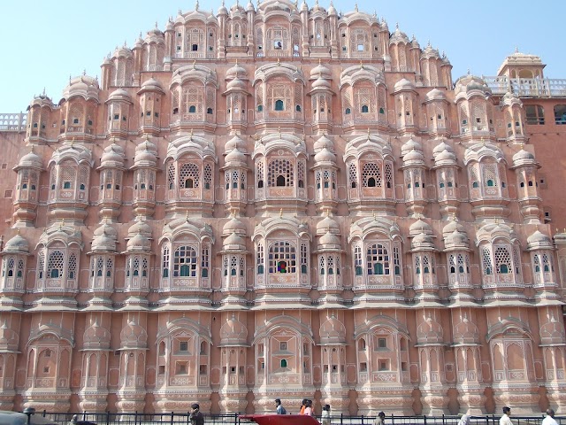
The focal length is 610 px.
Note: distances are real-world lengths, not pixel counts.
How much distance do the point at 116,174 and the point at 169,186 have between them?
3.12 m

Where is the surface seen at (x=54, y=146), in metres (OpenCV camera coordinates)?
(-13.67, -3.94, 36.25)

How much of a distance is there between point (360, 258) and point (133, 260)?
1215 centimetres

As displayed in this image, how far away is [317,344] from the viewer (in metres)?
31.2

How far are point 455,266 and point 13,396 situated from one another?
23713mm

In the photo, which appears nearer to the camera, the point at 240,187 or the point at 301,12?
the point at 240,187

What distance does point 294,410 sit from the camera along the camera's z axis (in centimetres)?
3012

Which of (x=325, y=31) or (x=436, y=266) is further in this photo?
(x=325, y=31)

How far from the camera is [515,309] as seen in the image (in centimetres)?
3189

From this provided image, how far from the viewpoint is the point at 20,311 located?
103 feet

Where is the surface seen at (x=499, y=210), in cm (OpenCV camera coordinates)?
(1241, -13, 3478)

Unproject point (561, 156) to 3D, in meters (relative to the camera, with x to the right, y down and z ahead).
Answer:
(18.41, -3.72, 40.12)

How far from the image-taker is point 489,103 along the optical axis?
37656 mm

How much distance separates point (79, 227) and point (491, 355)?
23.2 metres

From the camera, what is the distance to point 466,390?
3048 cm

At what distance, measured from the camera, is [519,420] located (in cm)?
2648

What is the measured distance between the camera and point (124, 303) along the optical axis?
31938 millimetres

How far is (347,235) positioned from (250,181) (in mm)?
6438

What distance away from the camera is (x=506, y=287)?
3216 cm

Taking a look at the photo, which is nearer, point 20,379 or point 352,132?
point 20,379

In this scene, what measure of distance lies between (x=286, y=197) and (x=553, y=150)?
1913 centimetres
